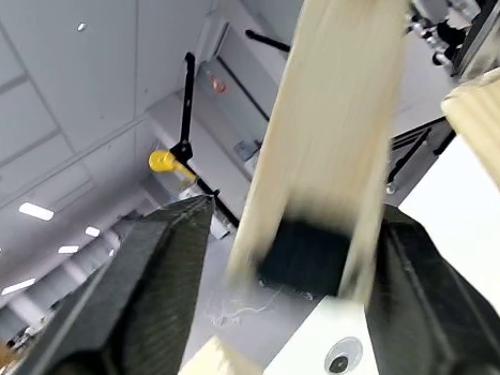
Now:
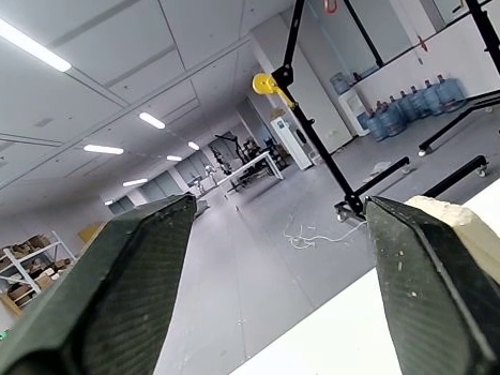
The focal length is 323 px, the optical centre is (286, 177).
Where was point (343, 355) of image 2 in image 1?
out of view
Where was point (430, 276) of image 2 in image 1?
on the gripper
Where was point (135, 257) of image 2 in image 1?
on the gripper
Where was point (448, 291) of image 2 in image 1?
on the gripper
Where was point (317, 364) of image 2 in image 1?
out of view
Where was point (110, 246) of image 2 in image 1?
on the gripper
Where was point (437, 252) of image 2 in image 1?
on the gripper
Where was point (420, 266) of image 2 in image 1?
on the gripper
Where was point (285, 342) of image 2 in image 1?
out of view
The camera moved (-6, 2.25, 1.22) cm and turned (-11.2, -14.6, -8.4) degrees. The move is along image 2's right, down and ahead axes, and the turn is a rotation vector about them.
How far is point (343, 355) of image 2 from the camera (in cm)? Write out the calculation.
In image 1: out of view, so can't triangulate
Depth: about 41.8 cm
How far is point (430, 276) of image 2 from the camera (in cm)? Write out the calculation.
In image 1: it moves with the camera, so can't triangulate
Depth: about 6.2 cm
